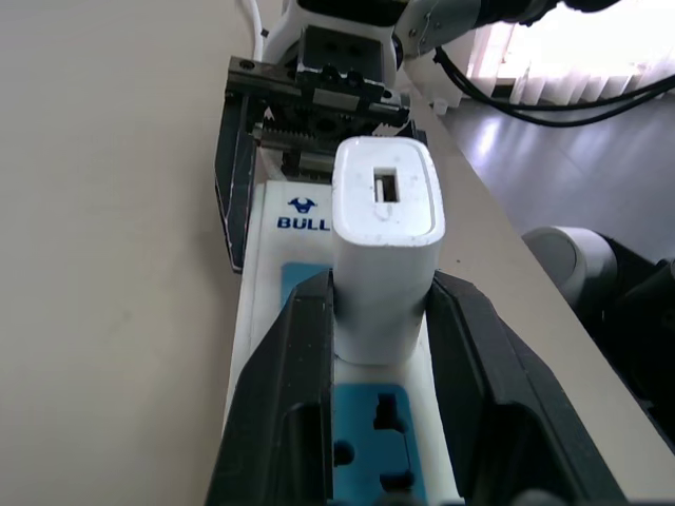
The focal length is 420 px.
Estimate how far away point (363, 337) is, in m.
0.101
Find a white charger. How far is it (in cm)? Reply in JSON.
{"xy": [387, 205], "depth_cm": 8.8}
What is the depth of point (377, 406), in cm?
9.8
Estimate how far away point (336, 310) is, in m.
0.098
